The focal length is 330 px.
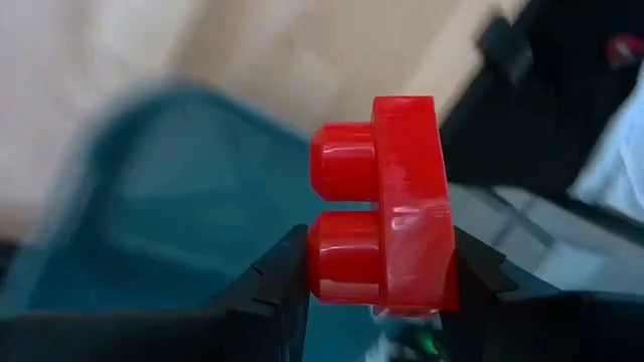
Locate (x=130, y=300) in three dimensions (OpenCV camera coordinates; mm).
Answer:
(-118, 70, 196)

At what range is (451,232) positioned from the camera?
0.077 meters

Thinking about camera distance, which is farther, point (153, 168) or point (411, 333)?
point (411, 333)

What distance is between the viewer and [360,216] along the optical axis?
0.287ft

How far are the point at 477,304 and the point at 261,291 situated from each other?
1.64 inches

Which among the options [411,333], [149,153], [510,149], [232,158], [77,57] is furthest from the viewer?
[411,333]

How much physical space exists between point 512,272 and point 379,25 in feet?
0.618

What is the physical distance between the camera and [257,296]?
6.2 cm

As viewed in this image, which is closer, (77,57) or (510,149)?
(77,57)

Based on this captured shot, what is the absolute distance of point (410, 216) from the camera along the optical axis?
0.259ft

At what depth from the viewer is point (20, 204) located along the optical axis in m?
0.184

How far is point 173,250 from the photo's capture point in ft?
0.749

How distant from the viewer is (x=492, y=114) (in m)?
0.285

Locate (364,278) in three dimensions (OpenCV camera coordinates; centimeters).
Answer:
(1.0, 2.3, 8.1)

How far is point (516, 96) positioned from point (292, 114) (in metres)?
0.204

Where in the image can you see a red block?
(387,202)

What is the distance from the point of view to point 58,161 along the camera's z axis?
7.11 inches

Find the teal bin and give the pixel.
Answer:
[172,212]
